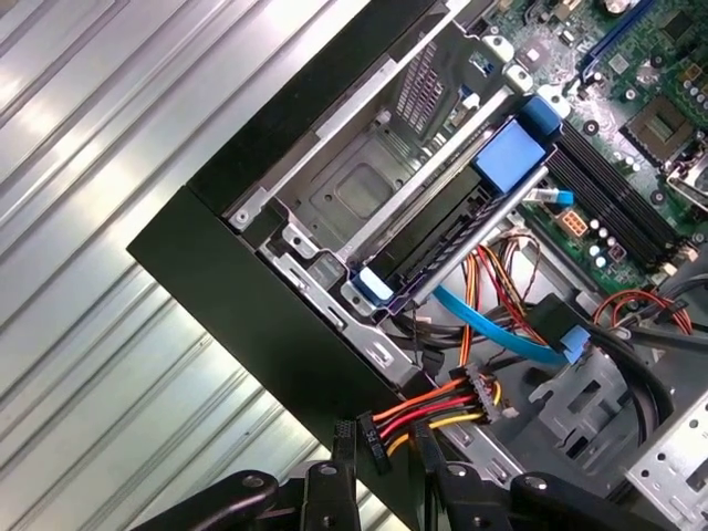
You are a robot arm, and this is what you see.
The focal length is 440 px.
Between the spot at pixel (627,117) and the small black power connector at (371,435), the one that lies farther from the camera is the spot at pixel (627,117).
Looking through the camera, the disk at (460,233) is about one hundred ninety-nine millimetres away.
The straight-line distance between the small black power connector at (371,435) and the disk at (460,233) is ninety-seven millimetres.
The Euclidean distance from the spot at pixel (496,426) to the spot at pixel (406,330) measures one hundred twenty-eight millimetres.
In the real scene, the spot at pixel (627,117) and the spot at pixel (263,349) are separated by three hundred thirty-two millimetres, point to point.
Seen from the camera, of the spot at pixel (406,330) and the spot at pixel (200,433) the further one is the spot at pixel (200,433).
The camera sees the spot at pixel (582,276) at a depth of three hundred forty-one millimetres.
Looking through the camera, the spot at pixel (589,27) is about three hundred thirty-four millimetres away.
